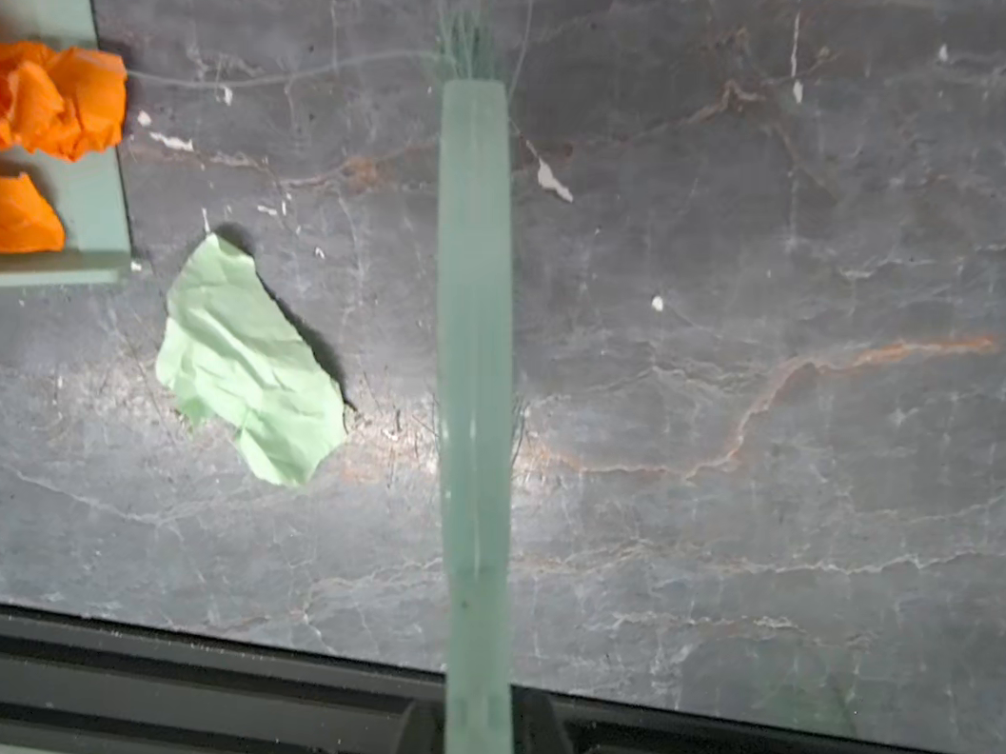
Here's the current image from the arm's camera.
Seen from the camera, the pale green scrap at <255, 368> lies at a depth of 22.7cm.
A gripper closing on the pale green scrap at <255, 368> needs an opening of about 5.5cm.
